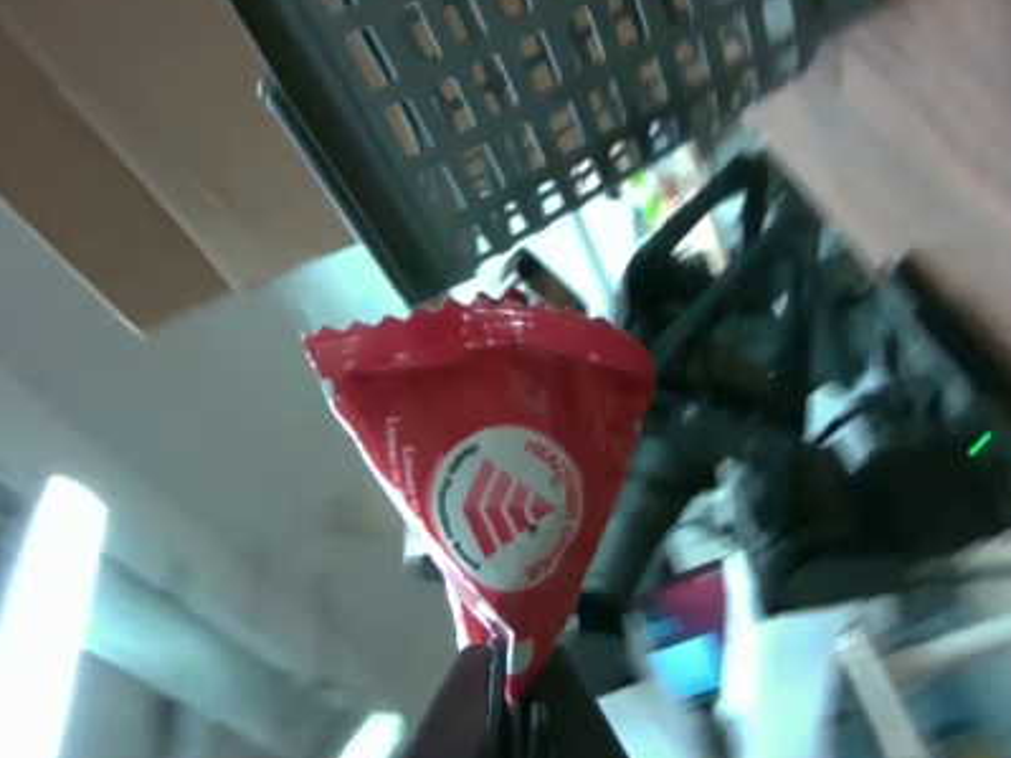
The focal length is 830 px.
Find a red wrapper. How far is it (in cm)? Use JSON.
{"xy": [492, 391], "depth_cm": 9.7}
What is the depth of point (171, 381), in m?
2.881
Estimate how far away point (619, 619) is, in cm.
41.1
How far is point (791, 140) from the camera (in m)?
0.667
